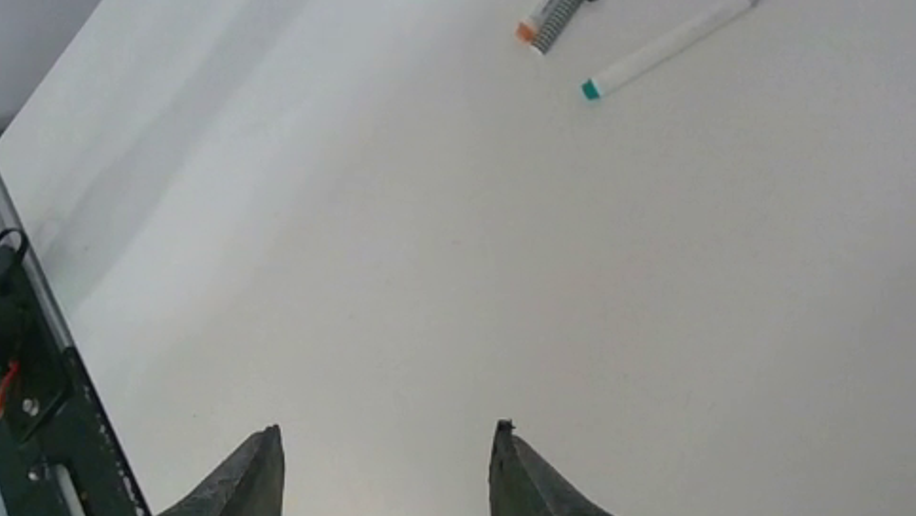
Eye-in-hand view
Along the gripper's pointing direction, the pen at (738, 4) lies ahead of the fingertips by 0.323 meters.
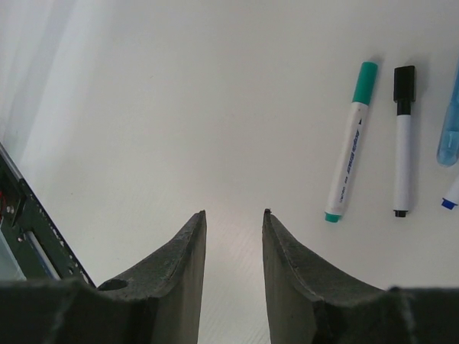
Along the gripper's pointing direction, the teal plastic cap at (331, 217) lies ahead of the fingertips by 0.059 meters.
